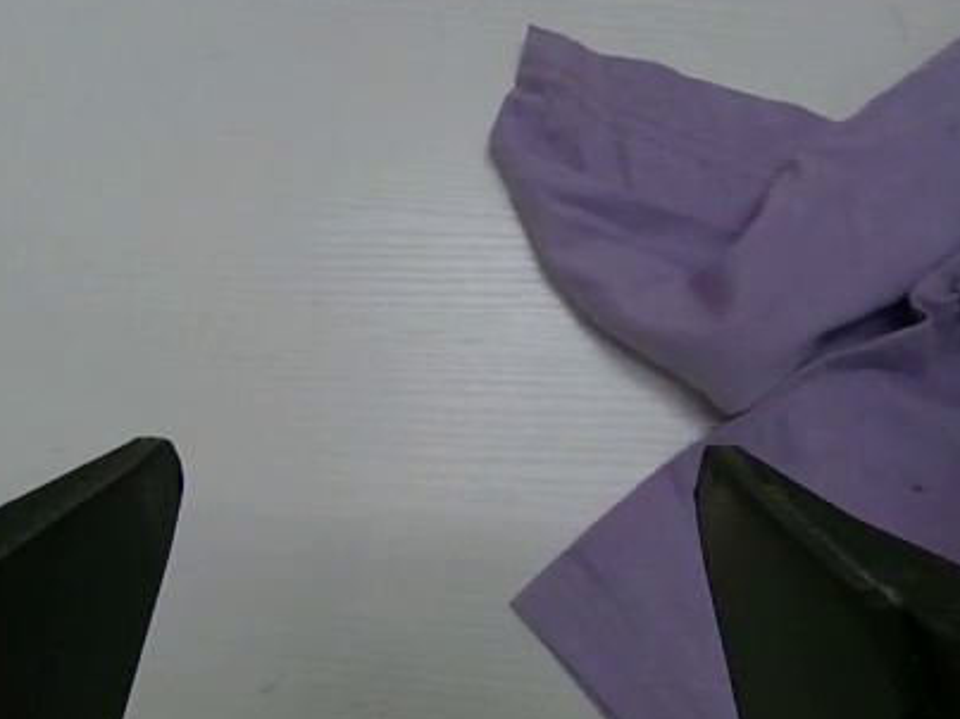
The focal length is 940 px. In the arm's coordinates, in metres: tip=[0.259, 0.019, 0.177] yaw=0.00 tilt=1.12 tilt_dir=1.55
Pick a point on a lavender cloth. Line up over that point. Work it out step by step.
Lavender cloth: pixel (956, 301)
Spot straight below the gripper: (435, 525)
Error right in the image ≈ 0.175 m
Error up in the image ≈ 0.073 m
Image right, in the arm's axes = (cos(yaw), sin(yaw)) = (cos(0.00), sin(0.00)) = (1.000, 0.000)
Image up, in the arm's axes = (-sin(yaw), cos(yaw)) = (0.000, 1.000)
Move = error right * image right + error up * image up = 0.175 * (1.000, 0.000) + 0.073 * (0.000, 1.000) = (0.175, 0.073) m
New position = tip + move = (0.259, 0.019) + (0.175, 0.073) = (0.434, 0.092) m
Distance to move = sqrt(0.175^2 + 0.073^2) = 0.190 m
Already lined up (within 0.02 m)? 0.190 >= 0.02, so no
